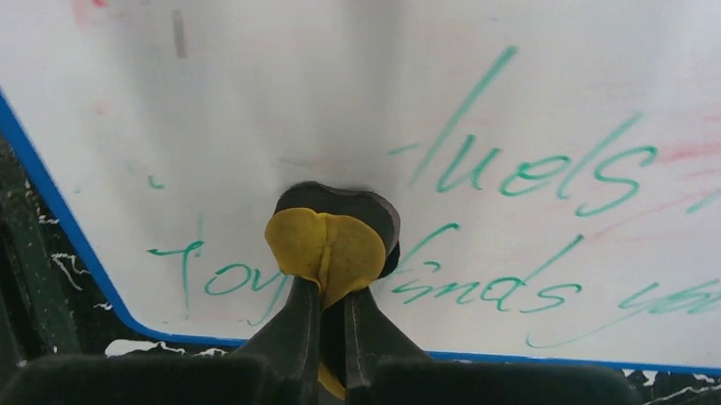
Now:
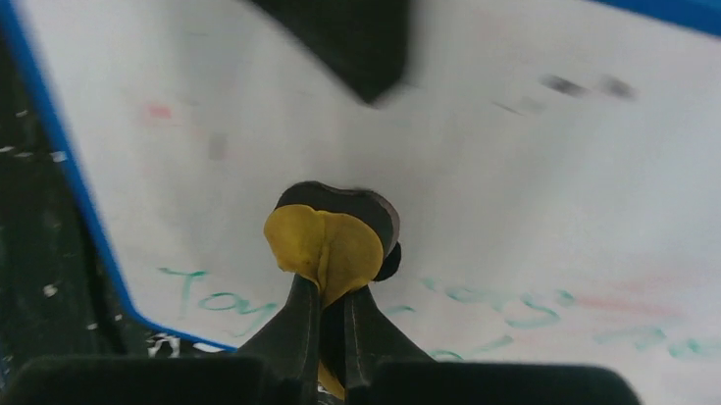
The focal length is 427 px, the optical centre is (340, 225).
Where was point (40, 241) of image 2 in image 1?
out of view
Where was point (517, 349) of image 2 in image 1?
[493, 341]
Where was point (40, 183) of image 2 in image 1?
out of view
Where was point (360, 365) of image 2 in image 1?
on the gripper
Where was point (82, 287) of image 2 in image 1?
[5, 321]
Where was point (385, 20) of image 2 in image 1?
moved
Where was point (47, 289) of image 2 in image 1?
out of view
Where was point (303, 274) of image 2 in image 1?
on the gripper
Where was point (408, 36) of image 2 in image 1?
moved
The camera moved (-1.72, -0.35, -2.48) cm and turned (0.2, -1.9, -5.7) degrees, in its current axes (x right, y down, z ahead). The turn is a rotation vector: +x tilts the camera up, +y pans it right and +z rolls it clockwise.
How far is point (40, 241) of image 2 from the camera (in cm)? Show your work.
Same point in image 1: out of view, so can't triangulate
Depth ≈ 22.9 cm
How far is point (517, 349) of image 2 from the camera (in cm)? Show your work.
Same point in image 1: (493, 341)
Lens distortion: small
With the camera's turn undone = (493, 341) rotated by (-0.2, 1.9, 5.7) degrees = (497, 360)
Parallax in x = 497 - 517 = -20 px
Pixels from centre = 497 - 340 = 157 px
Depth = (focal length · move right - pixels from centre · move ahead) / parallax = (427 · (-1.72) - 157 · (-2.48)) / (-20) = (-734.44 - (-389.36)) / (-20) = -345.08 / (-20) = 17.3 cm
